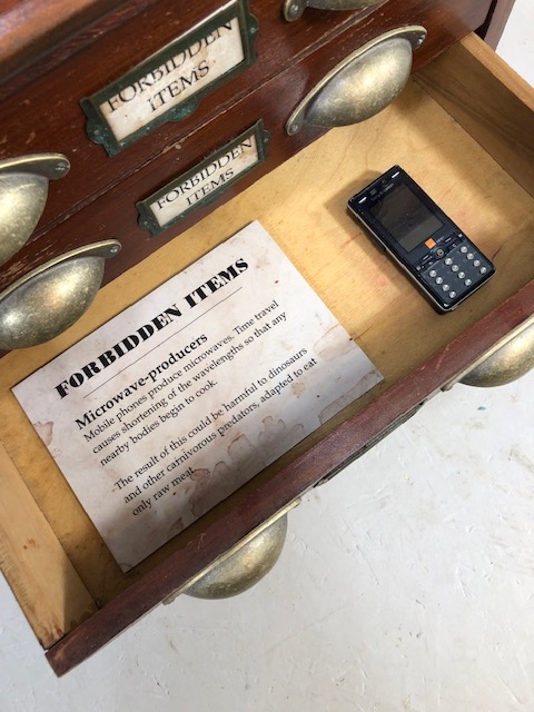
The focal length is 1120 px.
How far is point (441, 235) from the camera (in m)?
0.749
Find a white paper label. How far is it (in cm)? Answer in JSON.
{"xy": [194, 393], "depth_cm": 73.7}
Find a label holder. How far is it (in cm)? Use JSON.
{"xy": [197, 169], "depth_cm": 66.6}
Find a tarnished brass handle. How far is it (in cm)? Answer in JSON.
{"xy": [361, 82], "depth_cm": 67.1}
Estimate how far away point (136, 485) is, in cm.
72.1
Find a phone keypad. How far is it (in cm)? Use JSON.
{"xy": [457, 272], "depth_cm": 74.1}
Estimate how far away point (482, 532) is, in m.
0.823
